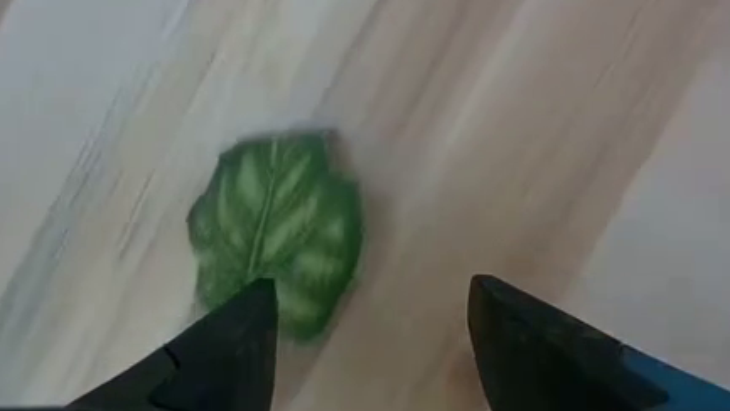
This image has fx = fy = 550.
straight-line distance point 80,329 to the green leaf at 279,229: 2.7 inches
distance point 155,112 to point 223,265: 2.0 inches
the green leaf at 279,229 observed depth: 5.0 inches
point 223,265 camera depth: 5.2 inches
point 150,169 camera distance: 5.8 inches
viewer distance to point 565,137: 5.4 inches
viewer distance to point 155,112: 5.8 inches
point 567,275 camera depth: 5.4 inches
